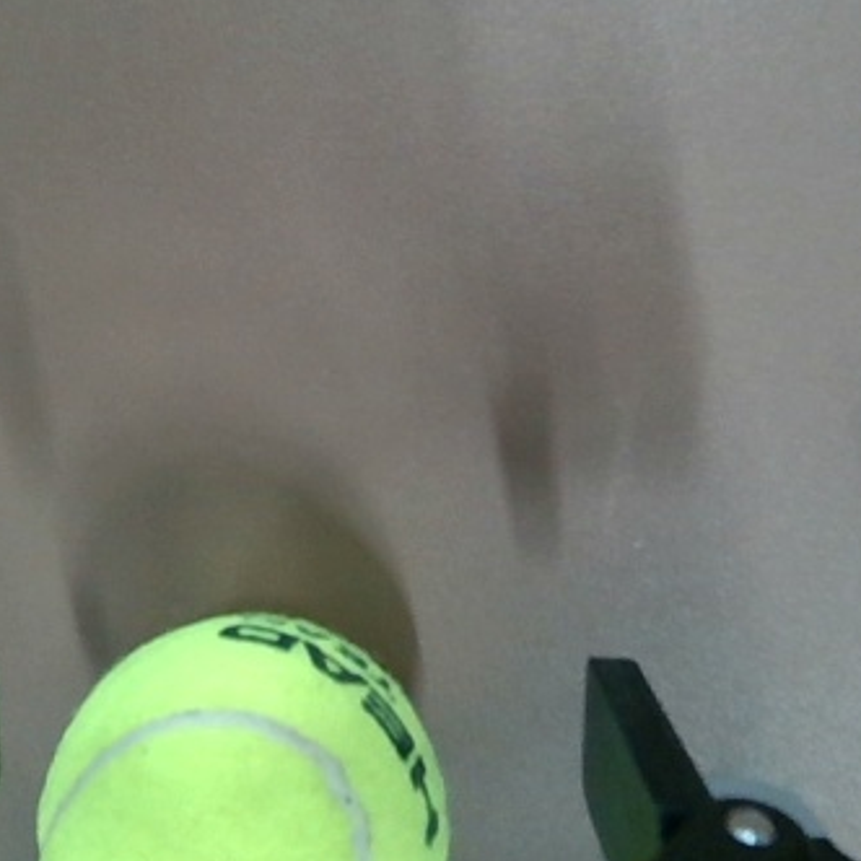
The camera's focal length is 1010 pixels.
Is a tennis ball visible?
Yes
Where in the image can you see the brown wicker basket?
Not found
